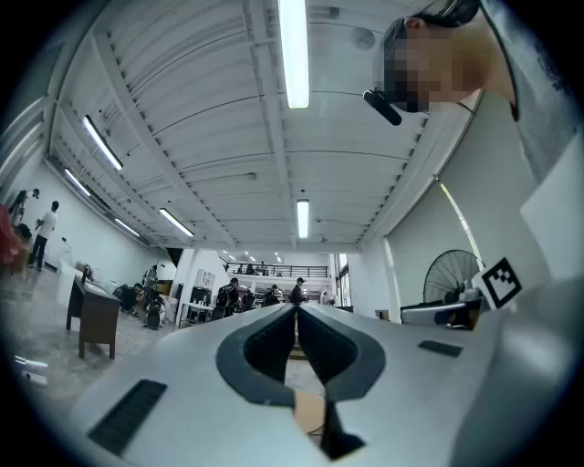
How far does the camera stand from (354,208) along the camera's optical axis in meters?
2.618

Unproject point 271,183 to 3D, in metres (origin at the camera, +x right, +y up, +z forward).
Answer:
(-0.366, 0.860, 2.203)

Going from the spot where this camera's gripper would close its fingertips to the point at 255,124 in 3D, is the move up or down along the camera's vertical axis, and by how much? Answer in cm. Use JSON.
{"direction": "up", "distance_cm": 139.4}

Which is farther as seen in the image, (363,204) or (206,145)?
(363,204)

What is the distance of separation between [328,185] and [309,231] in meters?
1.506

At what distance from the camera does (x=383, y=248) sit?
2777mm

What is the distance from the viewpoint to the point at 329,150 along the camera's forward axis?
5.365 feet

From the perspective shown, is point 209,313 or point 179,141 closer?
point 179,141

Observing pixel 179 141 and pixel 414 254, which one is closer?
pixel 179 141

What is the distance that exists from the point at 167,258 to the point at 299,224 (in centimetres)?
617.3

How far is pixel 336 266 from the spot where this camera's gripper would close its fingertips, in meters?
6.669

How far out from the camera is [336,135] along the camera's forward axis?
144.4 cm

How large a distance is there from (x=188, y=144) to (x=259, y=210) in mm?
1760

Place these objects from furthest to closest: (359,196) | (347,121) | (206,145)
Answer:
(359,196), (206,145), (347,121)

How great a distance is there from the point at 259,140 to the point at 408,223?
9.398 ft

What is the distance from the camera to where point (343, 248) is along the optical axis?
156.08 inches

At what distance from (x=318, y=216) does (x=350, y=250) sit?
1.763 meters

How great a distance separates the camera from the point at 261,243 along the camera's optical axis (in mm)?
4230

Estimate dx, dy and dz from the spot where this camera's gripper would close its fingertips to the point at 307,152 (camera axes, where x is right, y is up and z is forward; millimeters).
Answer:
(191, 1169, 1577)

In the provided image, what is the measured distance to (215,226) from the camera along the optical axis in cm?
319.1

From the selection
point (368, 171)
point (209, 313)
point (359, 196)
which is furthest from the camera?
point (209, 313)

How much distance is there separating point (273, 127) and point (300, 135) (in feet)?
1.318

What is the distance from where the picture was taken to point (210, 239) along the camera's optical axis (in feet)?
13.783

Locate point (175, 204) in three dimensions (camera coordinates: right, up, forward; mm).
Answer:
(-2829, 726, 2661)

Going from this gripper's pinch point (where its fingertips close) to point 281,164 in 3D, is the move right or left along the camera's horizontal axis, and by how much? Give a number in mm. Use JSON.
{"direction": "left", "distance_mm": 161}

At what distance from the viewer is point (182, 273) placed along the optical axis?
4181mm

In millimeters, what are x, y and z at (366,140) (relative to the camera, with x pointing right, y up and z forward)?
(942, 1227, 1434)
